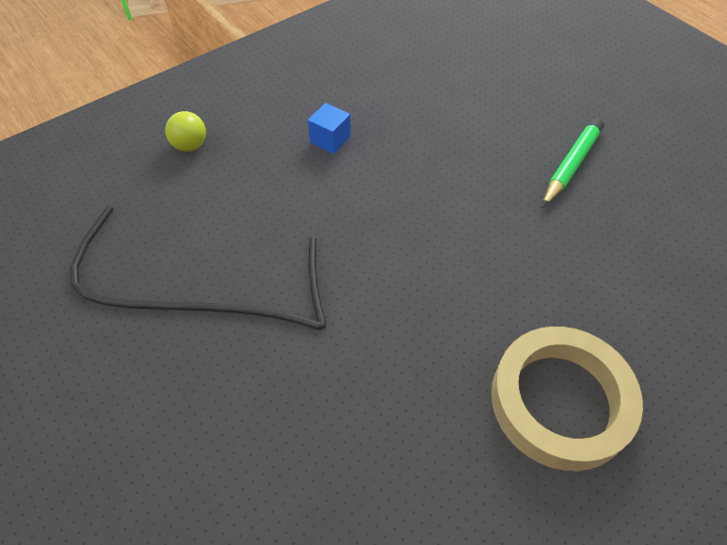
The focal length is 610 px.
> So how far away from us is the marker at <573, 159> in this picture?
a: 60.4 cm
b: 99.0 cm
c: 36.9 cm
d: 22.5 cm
a
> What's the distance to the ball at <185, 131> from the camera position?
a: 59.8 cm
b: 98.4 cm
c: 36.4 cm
a
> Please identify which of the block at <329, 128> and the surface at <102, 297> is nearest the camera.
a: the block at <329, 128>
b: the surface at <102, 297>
b
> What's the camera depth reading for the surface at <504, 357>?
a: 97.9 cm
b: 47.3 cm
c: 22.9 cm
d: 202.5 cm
b
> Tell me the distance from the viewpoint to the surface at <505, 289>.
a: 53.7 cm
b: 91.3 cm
a
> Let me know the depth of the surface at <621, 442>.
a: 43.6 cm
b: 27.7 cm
a
